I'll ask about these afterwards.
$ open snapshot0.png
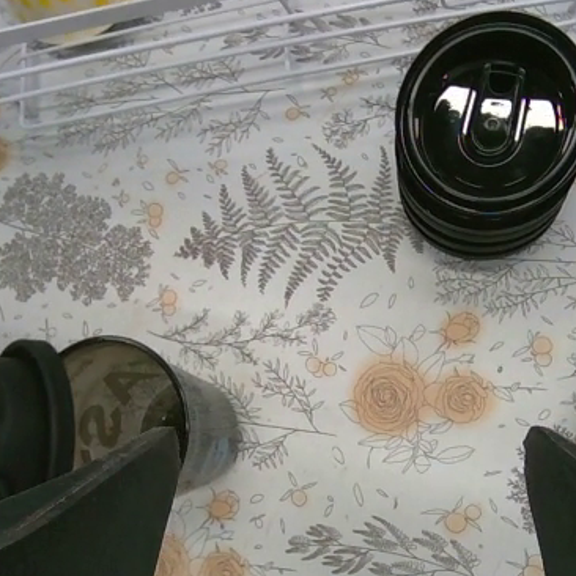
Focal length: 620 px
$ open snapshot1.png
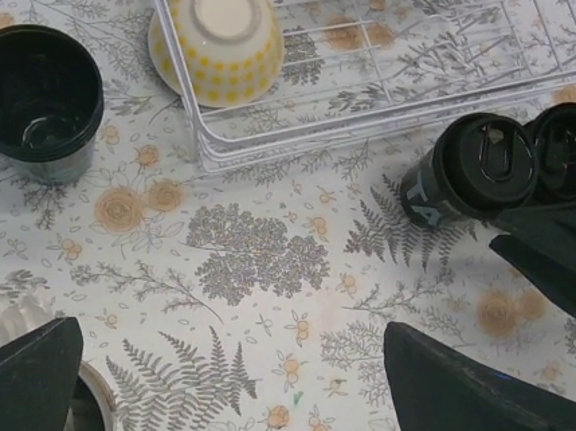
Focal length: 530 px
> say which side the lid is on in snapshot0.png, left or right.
right
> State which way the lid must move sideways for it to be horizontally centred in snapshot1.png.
left
